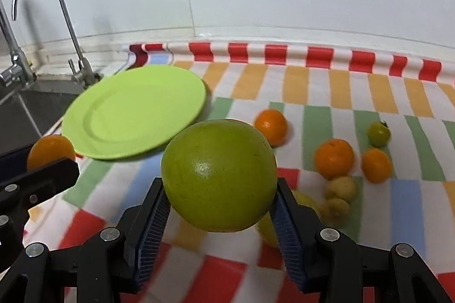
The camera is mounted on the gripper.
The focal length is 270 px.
[request] Suppose the image is cut down the middle and the two halves trade places. Would the part of the green plate at (134, 118) then sit in the right-hand half?
[reply] Yes
[request] To move the green plate at (134, 118) off the picture by the shortest route, should it be slid right or left?
[reply] Left
